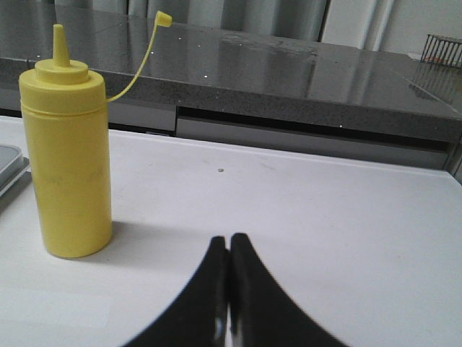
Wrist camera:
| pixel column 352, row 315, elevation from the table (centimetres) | 0.0 |
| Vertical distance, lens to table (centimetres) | 25.3 |
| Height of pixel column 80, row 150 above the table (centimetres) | 11.3 |
